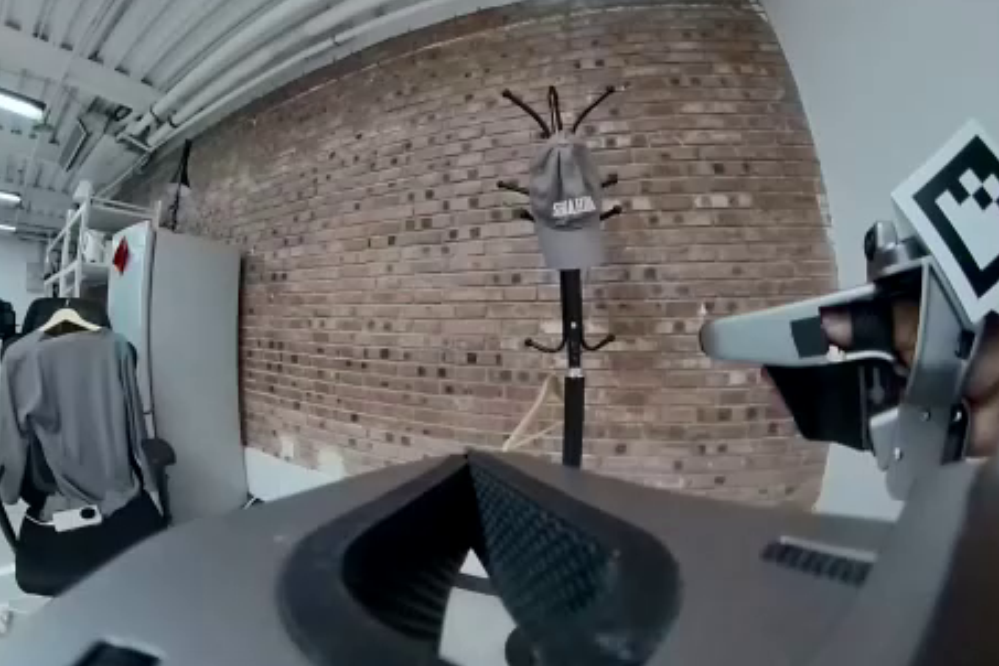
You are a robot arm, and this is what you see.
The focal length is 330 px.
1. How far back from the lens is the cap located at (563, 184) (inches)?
around 24.3in
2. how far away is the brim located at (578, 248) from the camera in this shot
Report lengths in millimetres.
around 641mm
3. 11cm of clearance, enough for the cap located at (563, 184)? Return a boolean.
false
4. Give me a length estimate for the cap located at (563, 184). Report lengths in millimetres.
around 271mm
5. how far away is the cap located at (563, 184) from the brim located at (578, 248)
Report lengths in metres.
around 0.130m
